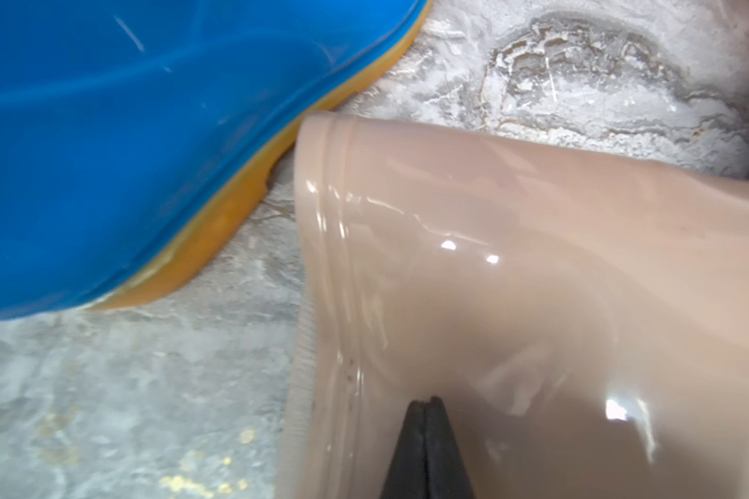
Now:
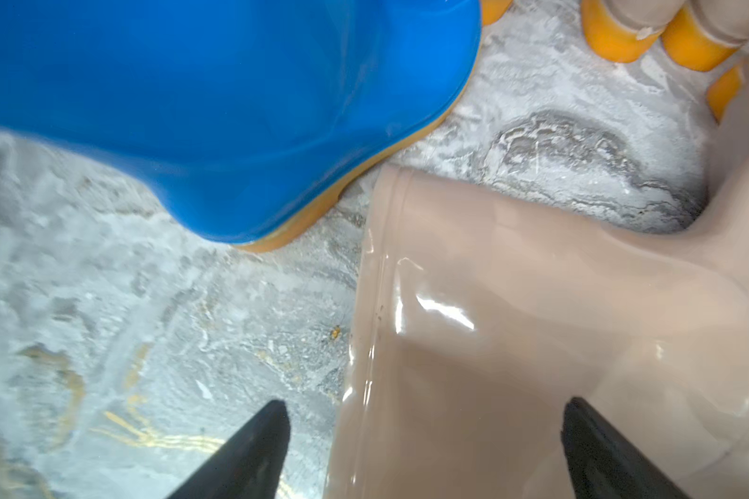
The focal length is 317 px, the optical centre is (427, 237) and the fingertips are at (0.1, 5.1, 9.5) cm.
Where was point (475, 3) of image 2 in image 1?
out of view
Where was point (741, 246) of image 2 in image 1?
out of view
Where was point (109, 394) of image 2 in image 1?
out of view
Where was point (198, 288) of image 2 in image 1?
[35, 394]
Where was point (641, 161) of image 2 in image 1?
[681, 66]
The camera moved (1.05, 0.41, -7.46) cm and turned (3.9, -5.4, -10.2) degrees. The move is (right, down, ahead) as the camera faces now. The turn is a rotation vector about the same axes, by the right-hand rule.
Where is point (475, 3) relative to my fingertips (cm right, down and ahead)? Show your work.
In image 1: out of view, so can't triangulate
Estimated depth ≈ 21.5 cm
Right of the camera ≈ 3.2 cm
Down from the camera ≈ -14.9 cm
From the fingertips = (right, down, depth) - fingertips = (3.2, -14.9, 21.5) - (0.1, 5.1, 9.5) = (3.1, -20.0, 12.0) cm
Would the fingertips close on that exact spot? no
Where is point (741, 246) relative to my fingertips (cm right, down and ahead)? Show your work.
In image 1: out of view, so can't triangulate
Estimated depth ≈ 15.9 cm
Right of the camera = (x - centre x) × depth / focal length = (741 - 427) × 15.9 / 317 = 15.7 cm
Down from the camera = (y - centre y) × depth / focal length = (246 - 237) × 15.9 / 317 = 0.5 cm
From the fingertips = (right, down, depth) - fingertips = (15.7, 0.5, 15.9) - (0.1, 5.1, 9.5) = (15.6, -4.6, 6.4) cm
Would the fingertips close on that exact spot? no
